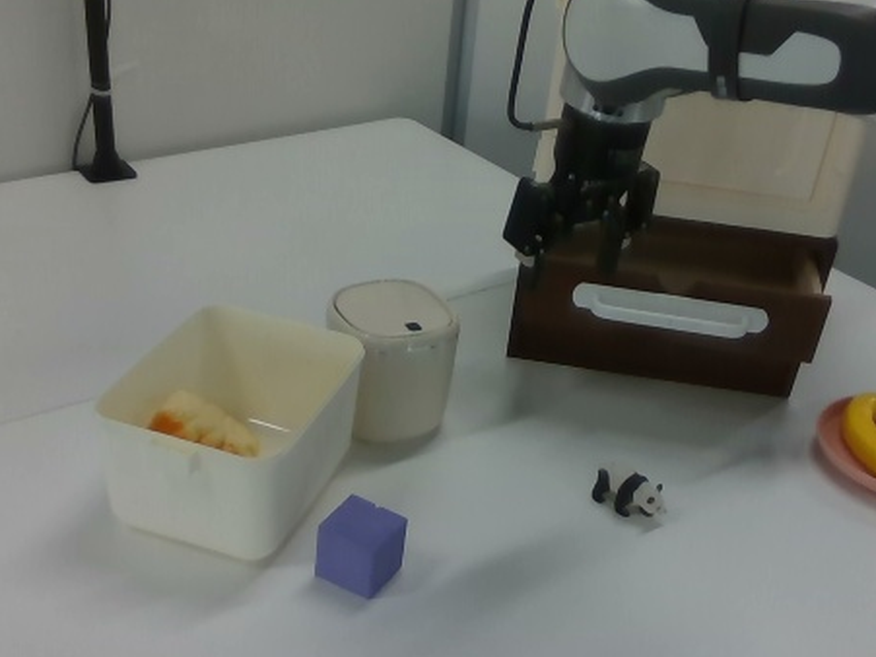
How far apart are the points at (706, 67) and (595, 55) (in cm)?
8.4
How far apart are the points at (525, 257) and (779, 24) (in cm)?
36.7
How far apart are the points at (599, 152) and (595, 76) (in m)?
0.160
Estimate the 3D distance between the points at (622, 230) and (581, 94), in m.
0.158
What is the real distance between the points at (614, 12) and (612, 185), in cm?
25.6
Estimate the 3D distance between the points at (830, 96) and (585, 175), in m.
0.304
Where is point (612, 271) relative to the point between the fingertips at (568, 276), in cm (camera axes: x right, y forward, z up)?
4.3, 1.3, 0.7
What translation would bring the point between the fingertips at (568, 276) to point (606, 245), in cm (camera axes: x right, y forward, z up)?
3.7, 1.1, 3.0
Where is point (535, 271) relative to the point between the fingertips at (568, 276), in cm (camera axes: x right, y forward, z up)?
-3.4, -4.2, 0.0
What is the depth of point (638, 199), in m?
1.061
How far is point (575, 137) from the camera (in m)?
0.968
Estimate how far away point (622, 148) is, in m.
0.963
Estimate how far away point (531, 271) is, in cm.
103.5
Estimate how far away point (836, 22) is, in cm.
67.9
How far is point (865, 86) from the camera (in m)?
0.678
